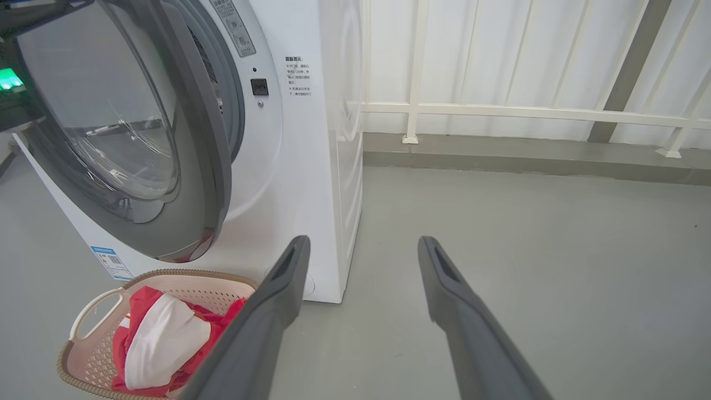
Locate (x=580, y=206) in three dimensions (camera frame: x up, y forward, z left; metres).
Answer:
(0.057, 0.946, -0.797)

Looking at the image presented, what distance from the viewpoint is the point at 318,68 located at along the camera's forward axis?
0.331 meters

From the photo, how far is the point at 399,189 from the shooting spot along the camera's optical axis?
42.66 inches

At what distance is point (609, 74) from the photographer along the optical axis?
3.506ft

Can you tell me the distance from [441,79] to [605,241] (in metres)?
0.856

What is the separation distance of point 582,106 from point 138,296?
64.53 inches

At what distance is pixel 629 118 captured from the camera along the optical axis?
1.120 m

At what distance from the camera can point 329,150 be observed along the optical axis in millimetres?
394

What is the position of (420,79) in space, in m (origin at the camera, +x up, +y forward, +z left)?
(0.592, 1.118, -0.270)

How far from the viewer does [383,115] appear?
127.5 centimetres

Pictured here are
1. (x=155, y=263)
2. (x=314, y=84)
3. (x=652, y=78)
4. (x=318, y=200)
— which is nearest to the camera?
(x=314, y=84)

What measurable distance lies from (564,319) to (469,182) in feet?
2.136

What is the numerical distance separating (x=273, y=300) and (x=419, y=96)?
1.255 metres

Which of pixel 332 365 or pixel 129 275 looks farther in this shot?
pixel 129 275

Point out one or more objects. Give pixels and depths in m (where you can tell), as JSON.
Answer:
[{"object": "door", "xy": [205, 167]}, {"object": "white railing", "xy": [499, 111], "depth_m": 1.149}, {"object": "washing machine", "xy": [311, 184], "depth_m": 0.425}]

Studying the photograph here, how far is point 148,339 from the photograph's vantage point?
388mm

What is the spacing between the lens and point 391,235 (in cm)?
83.4

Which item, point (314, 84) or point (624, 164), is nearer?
point (314, 84)
